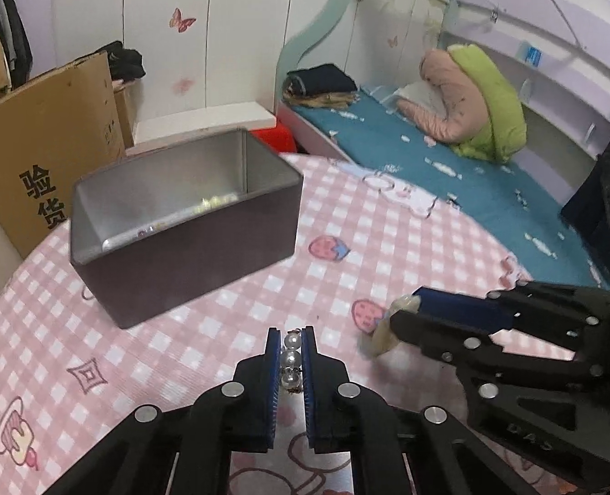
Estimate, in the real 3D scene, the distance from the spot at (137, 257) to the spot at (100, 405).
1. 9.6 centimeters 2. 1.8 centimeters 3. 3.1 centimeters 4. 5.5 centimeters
1
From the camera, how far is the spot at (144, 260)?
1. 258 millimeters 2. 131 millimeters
2
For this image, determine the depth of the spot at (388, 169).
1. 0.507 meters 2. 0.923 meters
2
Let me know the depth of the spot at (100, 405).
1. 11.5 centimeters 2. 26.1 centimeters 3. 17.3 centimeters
1
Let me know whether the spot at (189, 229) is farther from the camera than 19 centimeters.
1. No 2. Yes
1
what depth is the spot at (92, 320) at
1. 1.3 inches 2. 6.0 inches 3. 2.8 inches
2
